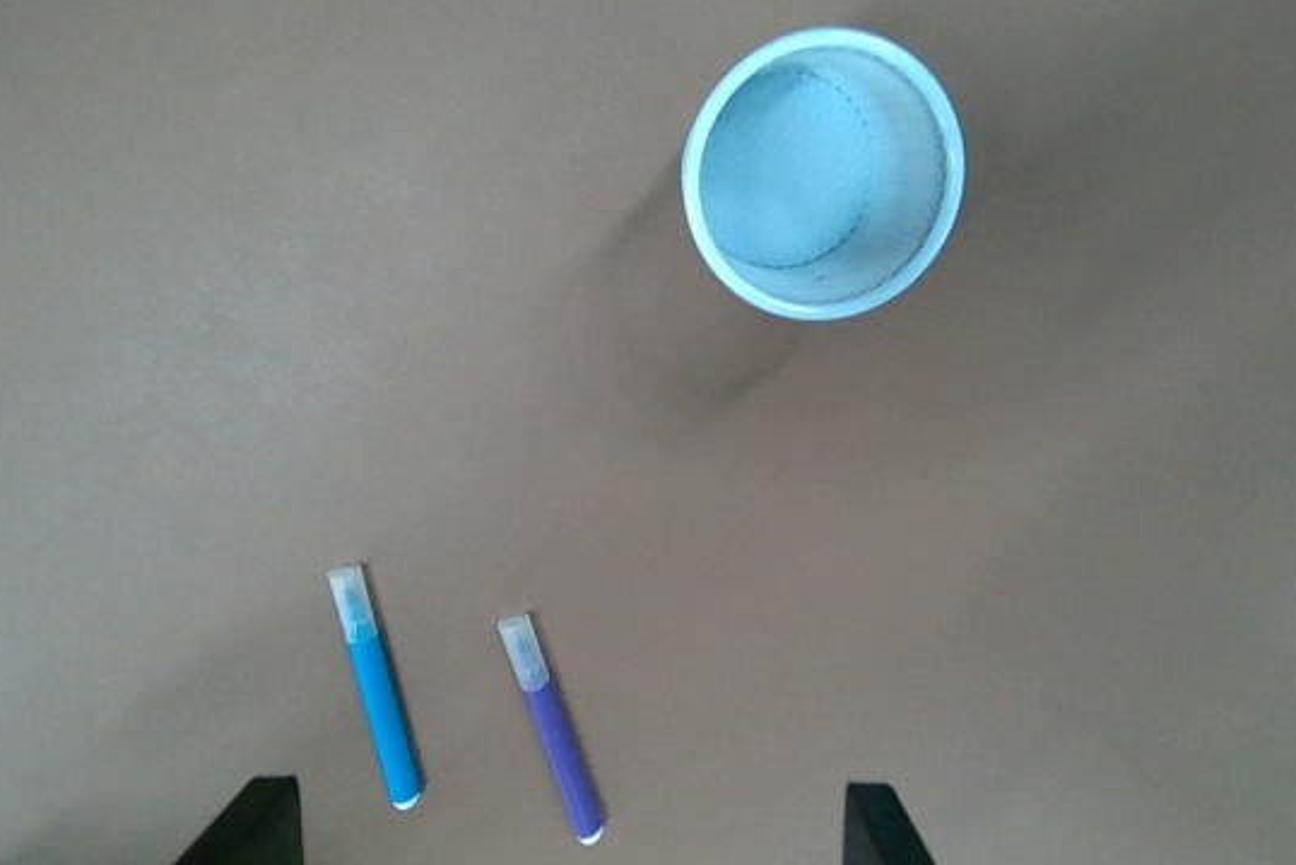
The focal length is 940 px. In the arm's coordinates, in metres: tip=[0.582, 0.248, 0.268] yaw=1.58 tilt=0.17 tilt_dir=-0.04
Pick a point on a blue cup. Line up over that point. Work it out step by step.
Blue cup: pixel (825, 172)
Going straight down, the gripper lands at: (619, 424)
Error right in the picture ≈ 0.087 m
Error up in the picture ≈ 0.109 m
Picture right, in the arm's axes = (cos(yaw), sin(yaw)) = (cos(1.58), sin(1.58)) = (-0.009, 1.000)
Picture up, in the arm's axes = (-sin(yaw), cos(yaw)) = (-1.000, -0.009)
Move = error right × picture right + error up × picture up = 0.087 × (-0.009, 1.000) + 0.109 × (-1.000, -0.009) = (-0.110, 0.086) m
Target = tip + move = (0.582, 0.248) + (-0.110, 0.086) = (0.472, 0.334) m
Length of the move = √((-0.110)² + 0.086²) = 0.140 m
Lined up before the move (within 0.02 m)? 0.140 ≥ 0.02, so no
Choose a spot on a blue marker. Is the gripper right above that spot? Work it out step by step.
Blue marker: pixel (376, 690)
Going straight down, the gripper lands at: (619, 424)
Error right in the picture ≈ -0.119 m
Error up in the picture ≈ -0.130 m
Picture right, in the arm's axes = (cos(yaw), sin(yaw)) = (cos(1.58), sin(1.58)) = (-0.009, 1.000)
Picture up, in the arm's axes = (-sin(yaw), cos(yaw)) = (-1.000, -0.009)
Move = error right × picture right + error up × picture up = -0.119 × (-0.009, 1.000) + (-0.130) × (-1.000, -0.009) = (0.131, -0.118) m
Target = tip + move = (0.582, 0.248) + (0.131, -0.118) = (0.713, 0.130) m
Length of the move = √(0.131² + (-0.118)²) = 0.176 m
Lined up (within 0.02 m)? 0.176 ≥ 0.02, so no
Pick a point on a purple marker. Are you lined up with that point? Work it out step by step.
Purple marker: pixel (548, 726)
Going straight down, the gripper lands at: (619, 424)
Error right in the picture ≈ -0.037 m
Error up in the picture ≈ -0.152 m
Picture right, in the arm's axes = (cos(yaw), sin(yaw)) = (cos(1.58), sin(1.58)) = (-0.009, 1.000)
Picture up, in the arm's axes = (-sin(yaw), cos(yaw)) = (-1.000, -0.009)
Move = error right × picture right + error up × picture up = -0.037 × (-0.009, 1.000) + (-0.152) × (-1.000, -0.009) = (0.152, -0.036) m
Target = tip + move = (0.582, 0.248) + (0.152, -0.036) = (0.734, 0.212) m
Length of the move = √(0.152² + (-0.036)²) = 0.156 m
Lined up (within 0.02 m)? 0.156 ≥ 0.02, so no
